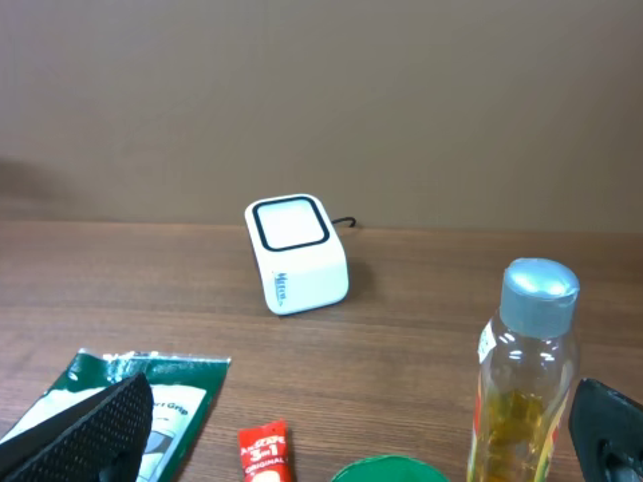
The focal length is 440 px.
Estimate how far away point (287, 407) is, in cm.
33.5
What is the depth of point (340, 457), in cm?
29.4
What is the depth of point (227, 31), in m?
0.552
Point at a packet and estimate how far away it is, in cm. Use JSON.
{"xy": [263, 442], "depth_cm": 29.4}
